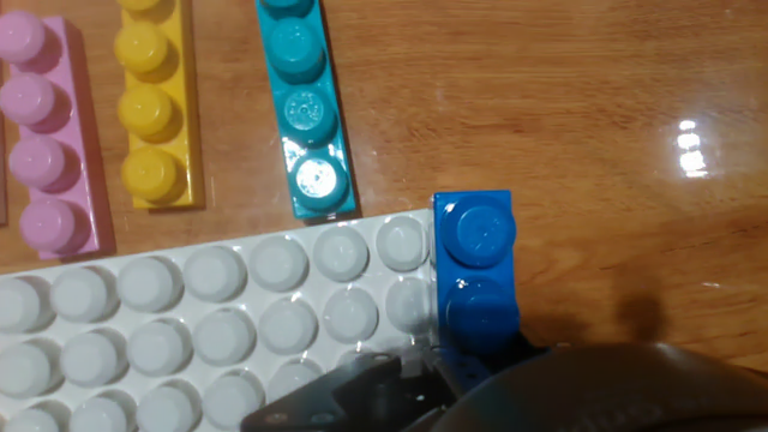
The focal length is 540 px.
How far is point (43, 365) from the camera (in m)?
0.265
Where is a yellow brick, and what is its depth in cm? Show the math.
Pixel: (153, 42)
Edge pixels: (119, 106), (195, 100)
Size in pixels = √((195 - 119)² + (106 - 100)²) = 76 px
True size ≈ 4.0 cm
Distance = focal length × true size / size in pixels = 540 × 4.0 / 76 = 28.4 cm
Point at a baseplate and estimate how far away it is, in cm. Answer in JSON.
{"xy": [393, 233], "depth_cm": 26.9}
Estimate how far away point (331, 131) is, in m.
0.261
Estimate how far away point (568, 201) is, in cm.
31.2
